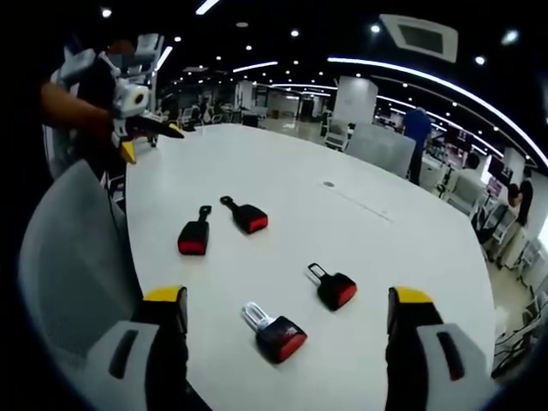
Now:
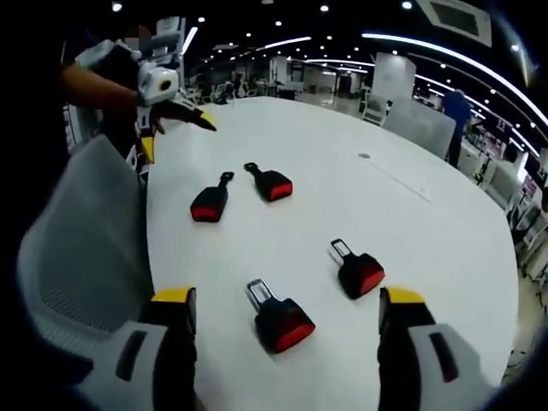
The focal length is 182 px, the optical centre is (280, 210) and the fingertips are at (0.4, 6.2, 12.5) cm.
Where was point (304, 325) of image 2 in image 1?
[298, 336]
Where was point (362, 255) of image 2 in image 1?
[336, 274]
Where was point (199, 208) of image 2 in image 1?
[186, 242]
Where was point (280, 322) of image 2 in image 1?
[277, 336]
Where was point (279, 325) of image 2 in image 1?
[277, 339]
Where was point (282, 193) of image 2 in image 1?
[260, 225]
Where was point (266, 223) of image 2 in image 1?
[247, 254]
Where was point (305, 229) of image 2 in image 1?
[283, 256]
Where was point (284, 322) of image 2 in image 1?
[281, 336]
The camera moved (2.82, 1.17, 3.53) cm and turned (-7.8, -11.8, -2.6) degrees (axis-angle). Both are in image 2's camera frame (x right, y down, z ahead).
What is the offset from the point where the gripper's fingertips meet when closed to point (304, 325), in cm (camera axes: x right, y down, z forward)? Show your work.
Match in image 1: (298, 336)
Lens distortion: large, but it mostly cancels out here
Without the rotation = (298, 336) rotated by (7.8, 11.8, 2.6) degrees = (329, 308)
Disparity in x = 329 - 304 = 25 px
Pixels from centre = 329 - 280 = 49 px
Depth = (focal length * move right - pixels from centre * move ahead) / disparity = (182 * 2.82 - 49 * 3.53) / 25 = (513.24 - 172.97) / 25 = 340.27 / 25 = 13.6 cm
Right of the camera: about 2.1 cm
Down from the camera: about 10.2 cm
Offset = (right, down, depth) - fingertips = (2.1, 10.2, 13.6) - (0.4, 6.2, 12.5) = (1.7, 4.0, 1.1) cm
Between the fingers? no
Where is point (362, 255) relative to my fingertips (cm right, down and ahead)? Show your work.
Match in image 1: (336, 274)
Lens distortion: too large to triangulate
Depth: about 21.2 cm
Right of the camera: about 10.6 cm
Down from the camera: about 5.8 cm
Offset = (right, down, depth) - fingertips = (10.6, 5.8, 21.2) - (0.4, 6.2, 12.5) = (10.2, -0.4, 8.7) cm
Between the fingers? no
